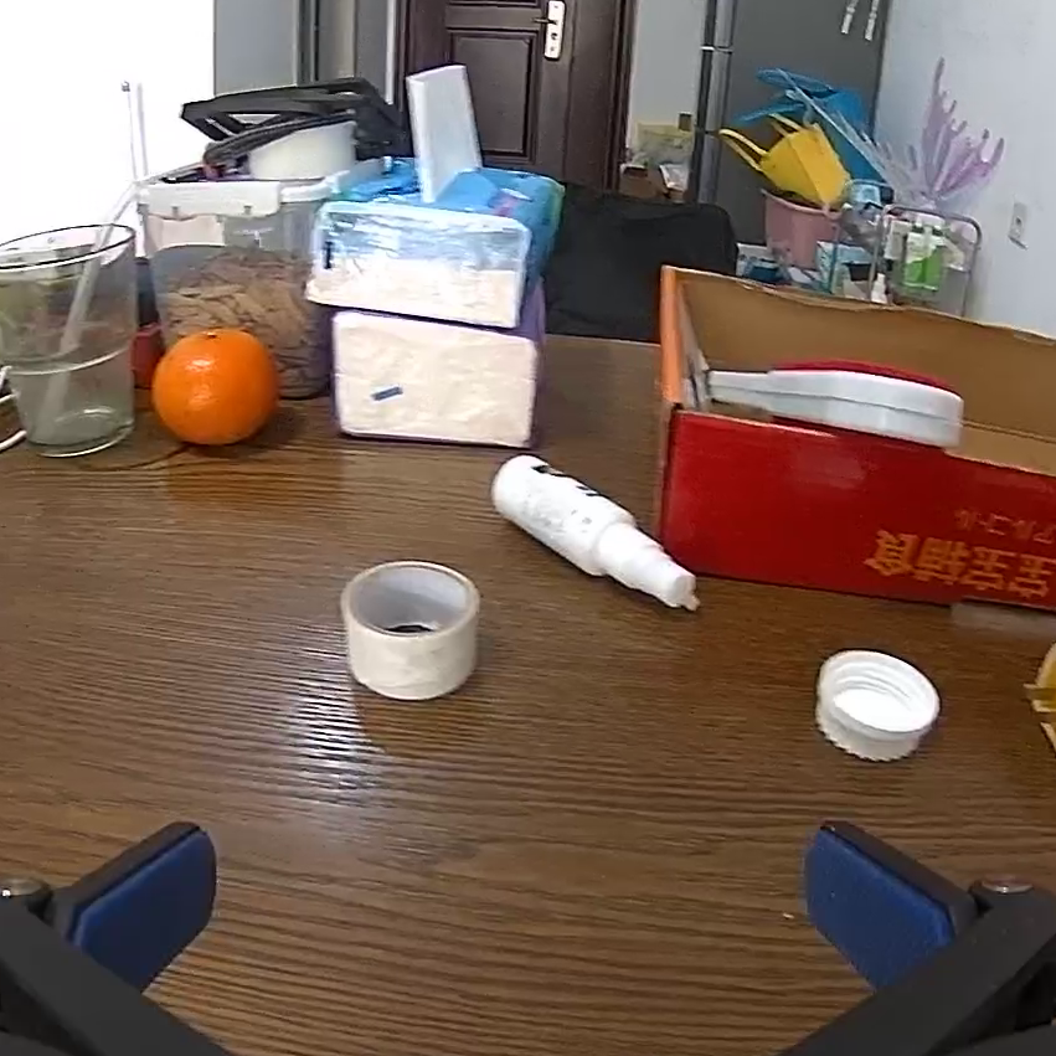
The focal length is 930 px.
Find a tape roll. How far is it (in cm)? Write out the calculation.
Pixel: (425, 662)
Edge pixels: (345, 631), (477, 631)
Size in the image = 477 - 345 = 132 px
Real size ≈ 4.3 cm
Depth = focal length · real size / size in the image = 930 · 4.3 / 132 = 30.3 cm
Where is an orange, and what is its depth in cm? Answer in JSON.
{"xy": [217, 376], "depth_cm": 43.2}
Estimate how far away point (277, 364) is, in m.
0.497
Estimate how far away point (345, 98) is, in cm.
43.7
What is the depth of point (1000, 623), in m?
0.362
